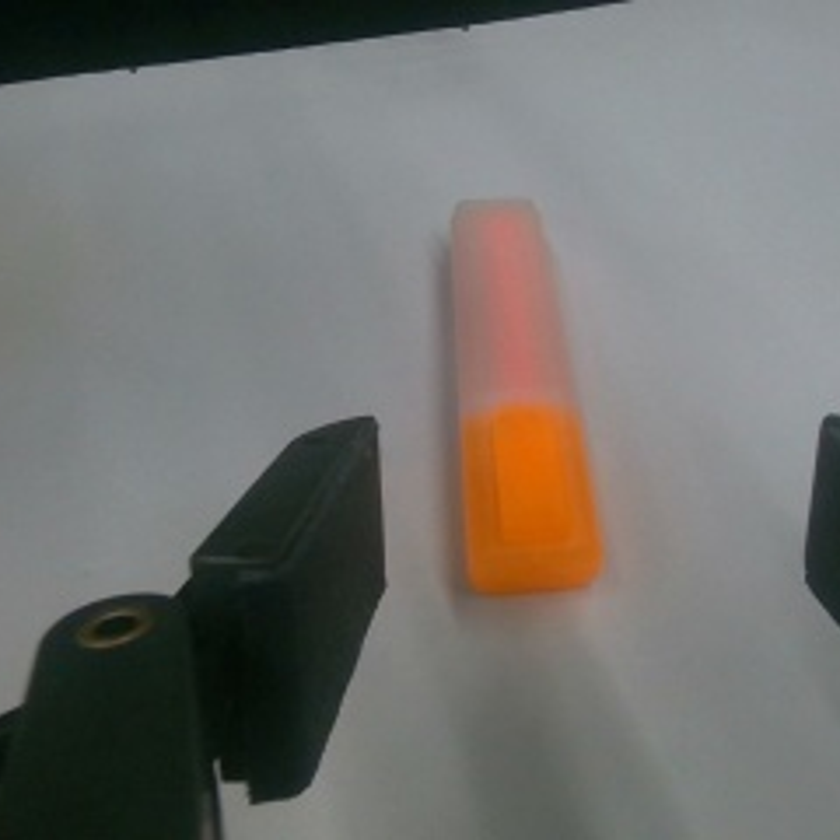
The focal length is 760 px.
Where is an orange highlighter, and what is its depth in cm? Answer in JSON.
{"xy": [526, 467], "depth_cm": 15.3}
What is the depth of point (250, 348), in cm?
19.3
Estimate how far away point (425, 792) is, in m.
0.129
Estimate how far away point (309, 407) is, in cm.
18.1
